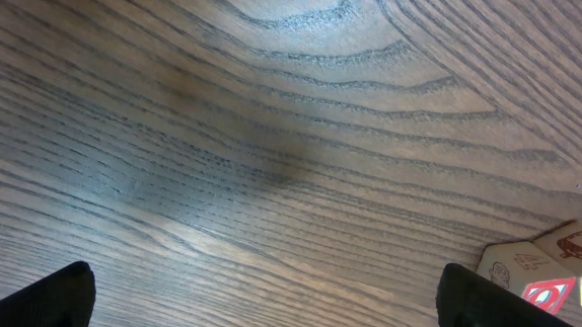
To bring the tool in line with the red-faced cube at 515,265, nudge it right.
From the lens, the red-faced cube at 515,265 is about 18.5 centimeters away.
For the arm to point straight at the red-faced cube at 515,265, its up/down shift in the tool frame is 6.1 centimeters down.
